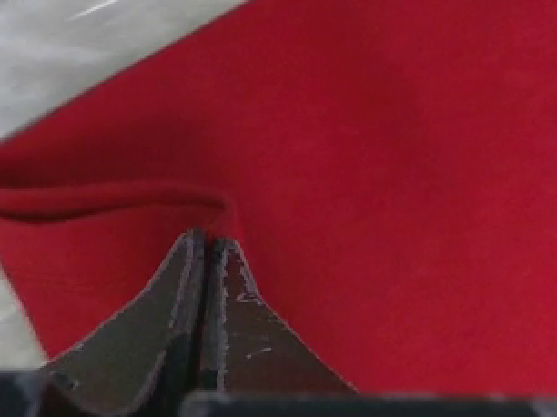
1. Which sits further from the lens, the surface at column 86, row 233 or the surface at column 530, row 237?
The surface at column 530, row 237, by depth.
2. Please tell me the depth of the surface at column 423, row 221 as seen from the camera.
I'd say 0.248 metres.
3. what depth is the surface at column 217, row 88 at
0.213 metres, roughly.
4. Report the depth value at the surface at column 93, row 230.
0.214 metres from the camera.
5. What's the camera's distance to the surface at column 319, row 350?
0.256 metres.
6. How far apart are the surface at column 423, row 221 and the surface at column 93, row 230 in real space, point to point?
Roughly 0.111 metres.
